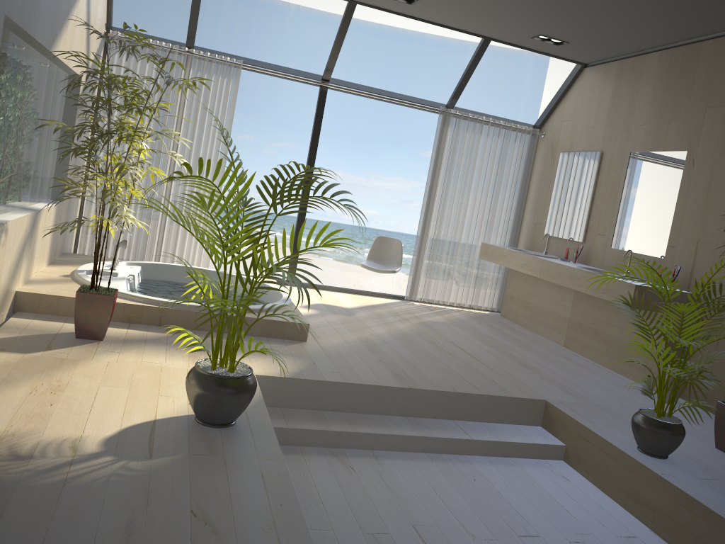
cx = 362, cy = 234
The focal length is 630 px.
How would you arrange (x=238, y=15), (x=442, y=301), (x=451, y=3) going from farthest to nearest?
(x=238, y=15)
(x=442, y=301)
(x=451, y=3)

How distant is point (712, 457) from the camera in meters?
3.40

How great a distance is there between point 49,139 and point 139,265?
1420 mm

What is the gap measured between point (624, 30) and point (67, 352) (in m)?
4.72

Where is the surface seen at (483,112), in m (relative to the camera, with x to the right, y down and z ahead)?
(3.25, -3.27, 16.80)

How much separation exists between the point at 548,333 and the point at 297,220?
271 centimetres

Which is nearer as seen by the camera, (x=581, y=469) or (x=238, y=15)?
(x=581, y=469)

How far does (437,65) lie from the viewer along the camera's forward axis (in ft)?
54.9

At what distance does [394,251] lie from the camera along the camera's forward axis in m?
6.36

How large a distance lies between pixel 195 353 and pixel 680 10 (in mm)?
4051

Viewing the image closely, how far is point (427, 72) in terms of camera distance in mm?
16740

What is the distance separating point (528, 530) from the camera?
2.77 meters

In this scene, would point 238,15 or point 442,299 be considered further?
point 238,15

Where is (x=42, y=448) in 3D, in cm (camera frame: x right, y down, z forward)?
(-112, 74, 218)

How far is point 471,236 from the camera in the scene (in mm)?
6836

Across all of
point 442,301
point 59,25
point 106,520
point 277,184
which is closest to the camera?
point 106,520

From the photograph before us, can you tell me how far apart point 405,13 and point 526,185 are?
237 centimetres

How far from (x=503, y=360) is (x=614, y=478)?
1574 millimetres

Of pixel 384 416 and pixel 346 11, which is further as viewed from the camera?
pixel 346 11

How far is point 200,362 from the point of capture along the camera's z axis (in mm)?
2688

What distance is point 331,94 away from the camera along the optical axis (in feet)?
54.4

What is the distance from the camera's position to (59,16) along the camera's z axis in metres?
3.74

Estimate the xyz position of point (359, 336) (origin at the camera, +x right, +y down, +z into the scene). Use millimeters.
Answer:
(-24, 771, 4750)
